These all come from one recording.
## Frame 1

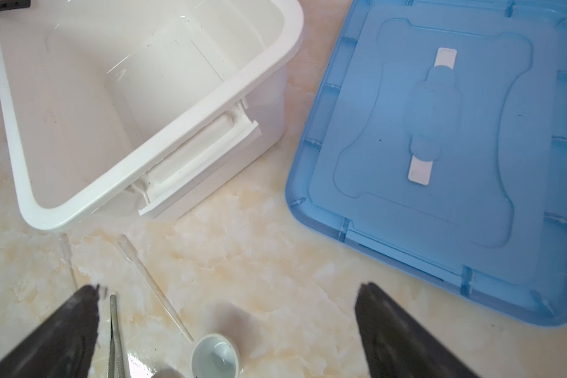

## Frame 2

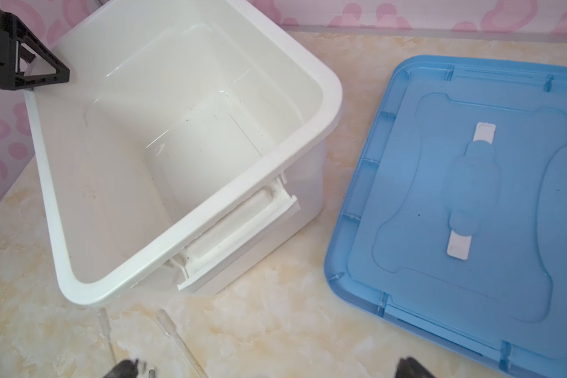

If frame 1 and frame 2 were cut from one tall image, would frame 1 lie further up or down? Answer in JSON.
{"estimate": "down"}
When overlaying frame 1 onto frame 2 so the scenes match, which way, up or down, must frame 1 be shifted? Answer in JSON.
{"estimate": "down"}
